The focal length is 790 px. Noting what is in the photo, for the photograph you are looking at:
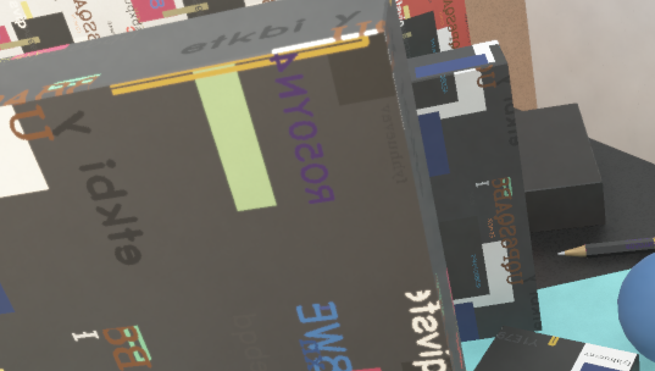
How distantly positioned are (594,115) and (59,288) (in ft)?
2.484

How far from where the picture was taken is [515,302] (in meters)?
0.491

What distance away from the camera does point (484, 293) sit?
0.489m

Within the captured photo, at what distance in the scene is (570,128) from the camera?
652 mm

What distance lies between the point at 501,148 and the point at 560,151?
0.648 feet

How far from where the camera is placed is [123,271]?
0.275 metres

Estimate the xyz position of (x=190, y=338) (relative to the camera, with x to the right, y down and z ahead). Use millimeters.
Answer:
(-50, 56, 287)

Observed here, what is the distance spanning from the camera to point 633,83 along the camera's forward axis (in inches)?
32.92

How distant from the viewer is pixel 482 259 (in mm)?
477

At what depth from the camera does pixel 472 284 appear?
1.595 ft

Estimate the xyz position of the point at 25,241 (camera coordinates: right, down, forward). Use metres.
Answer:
(-0.105, 0.019, 0.273)

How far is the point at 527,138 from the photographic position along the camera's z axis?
654mm
